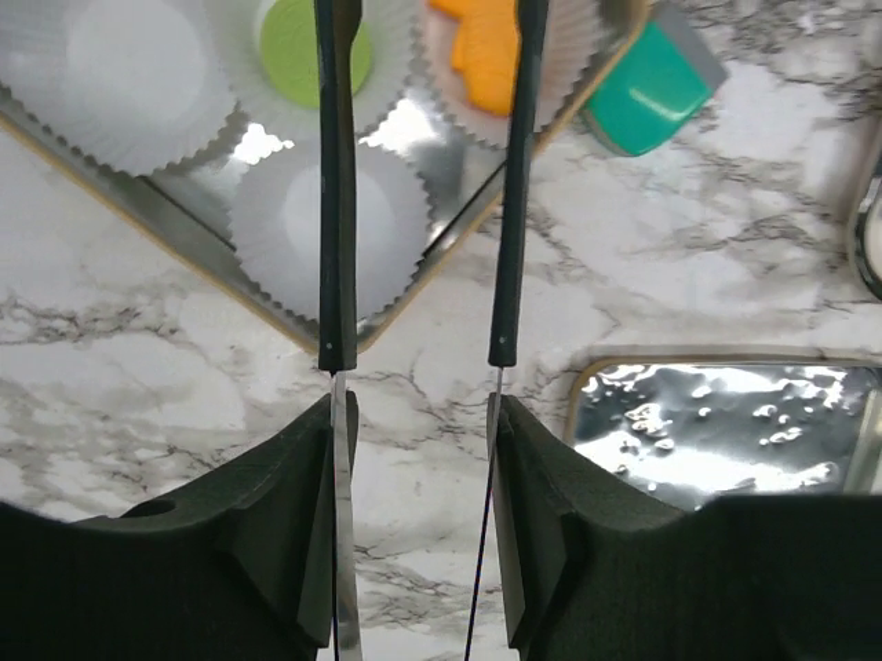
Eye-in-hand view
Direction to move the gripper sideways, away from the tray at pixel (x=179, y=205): right.
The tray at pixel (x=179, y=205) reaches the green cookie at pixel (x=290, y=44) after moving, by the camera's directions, 5.7 cm to the right, 5.8 cm up and 2.6 cm back.
